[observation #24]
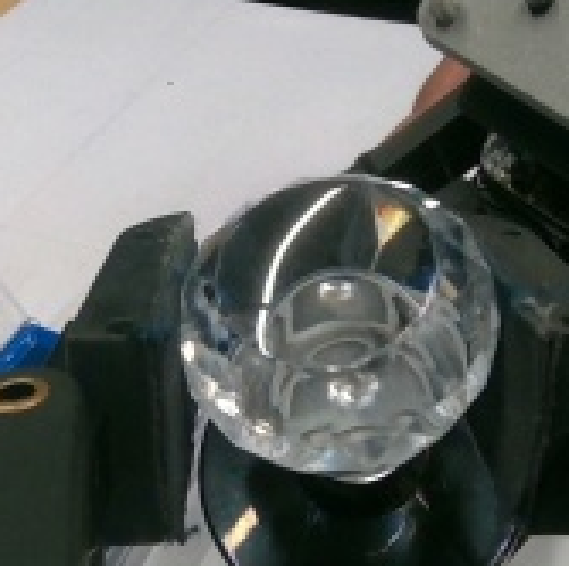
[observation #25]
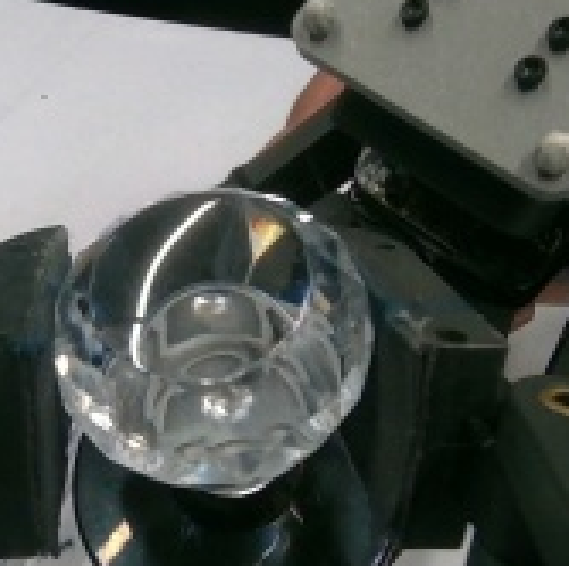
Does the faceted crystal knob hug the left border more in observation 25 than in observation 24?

yes

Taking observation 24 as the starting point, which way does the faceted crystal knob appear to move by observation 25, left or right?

left

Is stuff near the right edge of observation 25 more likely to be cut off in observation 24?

yes

